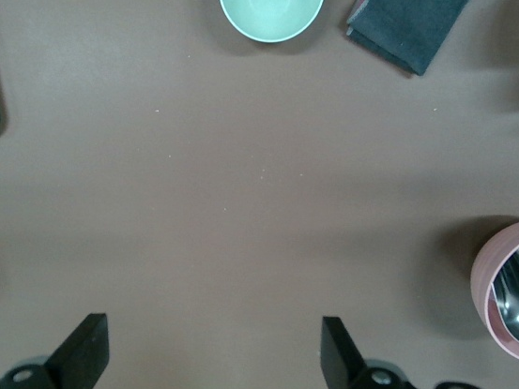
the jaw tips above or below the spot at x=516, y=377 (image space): above
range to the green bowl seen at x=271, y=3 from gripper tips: 409 millimetres
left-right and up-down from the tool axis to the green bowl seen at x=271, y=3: 51 millimetres to the right; 259 millimetres up
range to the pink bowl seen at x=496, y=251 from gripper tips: 434 millimetres
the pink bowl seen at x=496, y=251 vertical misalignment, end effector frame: 46 millimetres down
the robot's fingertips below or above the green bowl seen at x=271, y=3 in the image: below
